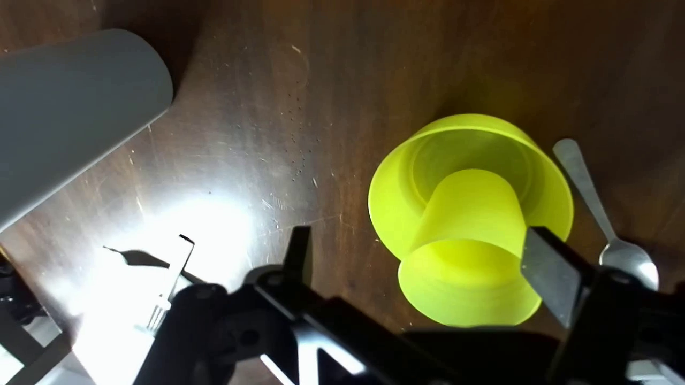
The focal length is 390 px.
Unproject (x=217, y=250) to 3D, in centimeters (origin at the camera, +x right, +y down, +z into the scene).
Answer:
(-13.8, 6.0, 42.4)

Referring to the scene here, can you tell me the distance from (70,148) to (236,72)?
11.8cm

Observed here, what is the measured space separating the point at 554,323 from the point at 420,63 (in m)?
0.250

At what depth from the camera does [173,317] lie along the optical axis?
9.7 centimetres

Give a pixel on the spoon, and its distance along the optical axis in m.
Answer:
(600, 214), 0.264 m

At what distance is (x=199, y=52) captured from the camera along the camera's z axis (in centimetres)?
29.0

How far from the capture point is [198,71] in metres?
0.300

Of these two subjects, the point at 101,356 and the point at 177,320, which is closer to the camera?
the point at 177,320

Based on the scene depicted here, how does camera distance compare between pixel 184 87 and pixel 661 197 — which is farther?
pixel 184 87

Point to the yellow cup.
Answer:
[471, 253]

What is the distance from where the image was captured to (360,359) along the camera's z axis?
7.9 centimetres

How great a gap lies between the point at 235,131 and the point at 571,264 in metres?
0.265

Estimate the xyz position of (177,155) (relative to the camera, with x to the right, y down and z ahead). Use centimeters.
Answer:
(-15.3, -3.6, 35.9)

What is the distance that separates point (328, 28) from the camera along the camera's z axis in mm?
250

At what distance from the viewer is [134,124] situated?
0.940 ft

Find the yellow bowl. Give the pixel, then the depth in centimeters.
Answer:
[393,198], 28.0 centimeters

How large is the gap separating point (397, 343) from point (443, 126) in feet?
0.530

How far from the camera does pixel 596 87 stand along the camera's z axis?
0.223 m

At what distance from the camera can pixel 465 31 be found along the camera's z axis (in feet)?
0.743

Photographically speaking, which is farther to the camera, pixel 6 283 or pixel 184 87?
pixel 6 283
